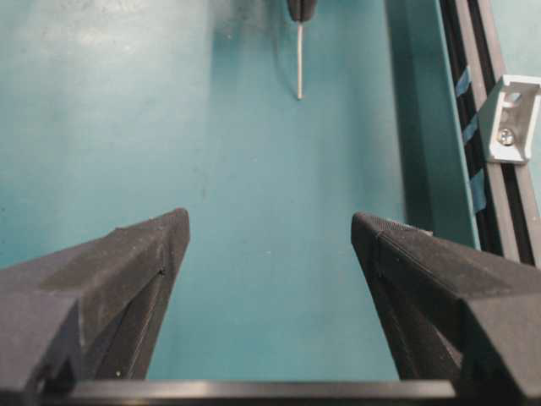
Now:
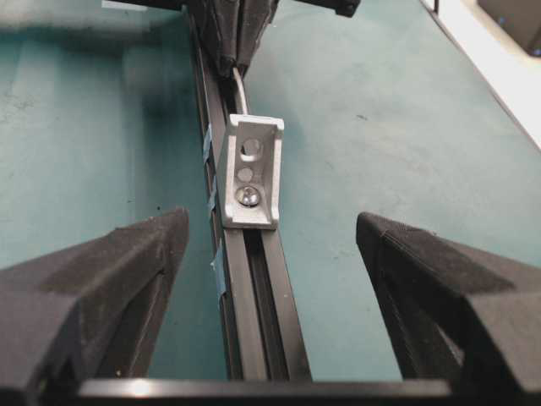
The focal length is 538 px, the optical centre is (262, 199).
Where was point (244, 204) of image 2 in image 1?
[502, 143]
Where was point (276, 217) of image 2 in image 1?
[529, 156]
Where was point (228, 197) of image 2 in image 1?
[493, 139]
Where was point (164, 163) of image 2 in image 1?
[414, 86]
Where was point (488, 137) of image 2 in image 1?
out of view
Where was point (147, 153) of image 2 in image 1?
[400, 76]
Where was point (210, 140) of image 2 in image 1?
[468, 81]
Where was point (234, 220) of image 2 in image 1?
[496, 157]
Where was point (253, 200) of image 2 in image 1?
[509, 141]
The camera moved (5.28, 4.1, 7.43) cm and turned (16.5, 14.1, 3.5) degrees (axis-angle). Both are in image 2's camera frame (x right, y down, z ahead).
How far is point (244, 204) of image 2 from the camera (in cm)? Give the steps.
Match in image 1: (502, 143)
Lens distortion: small
Without the rotation = (502, 143) rotated by (-16.5, -14.1, -3.5) degrees = (358, 289)
Shift in x = 358 - 244 = 114 px
Pixels from centre = 358 - 262 = 96 px
Depth = (focal length · move right - pixels from centre · move ahead) / shift = (538 · 5.28 - 96 · 7.43) / 114 = (2840.64 - 713.28) / 114 = 2127.36 / 114 = 18.7 cm
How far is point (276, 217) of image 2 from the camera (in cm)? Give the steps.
Match in image 1: (529, 156)
Lens distortion: small
Without the rotation = (529, 156) rotated by (-16.5, -14.1, -3.5) degrees = (383, 299)
Shift in x = 383 - 276 = 107 px
Pixels from centre = 383 - 262 = 121 px
Depth = (focal length · move right - pixels from centre · move ahead) / shift = (538 · 5.28 - 121 · 7.43) / 107 = (2840.64 - 899.03) / 107 = 1941.61 / 107 = 18.1 cm
